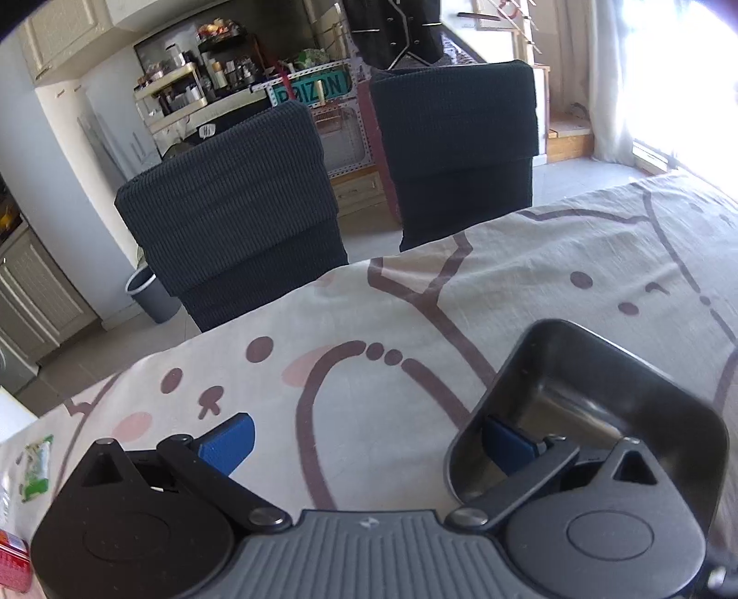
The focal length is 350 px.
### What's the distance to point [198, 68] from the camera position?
1.133 metres

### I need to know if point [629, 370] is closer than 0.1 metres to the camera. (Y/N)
N

